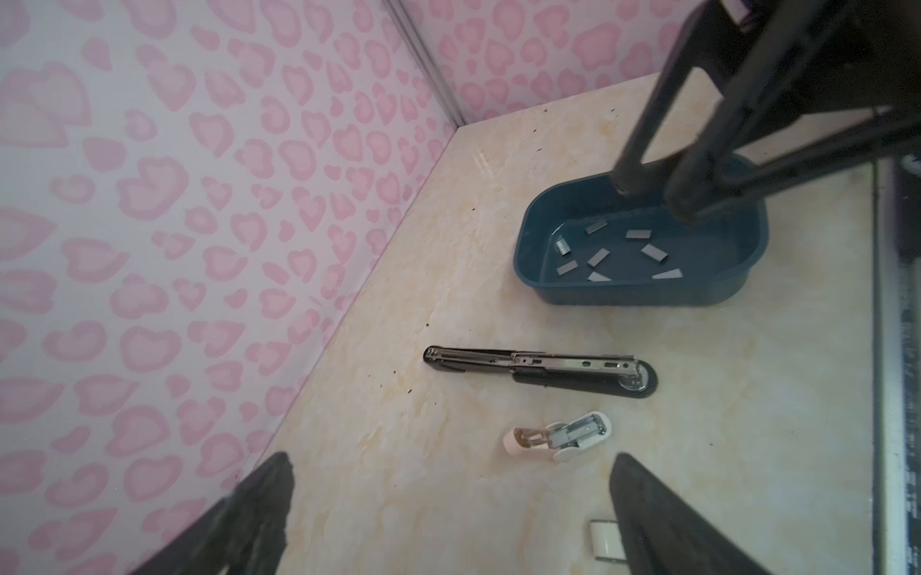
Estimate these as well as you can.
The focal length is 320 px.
Should the operator aim the camera further left or right to frame the blue tray at (x=643, y=297) in the middle?
A. left
B. right
Answer: B
Moving the blue tray at (x=643, y=297) away from the photo's centre by pulling: which side is the puller on, right or left?
A. left
B. right
Answer: B
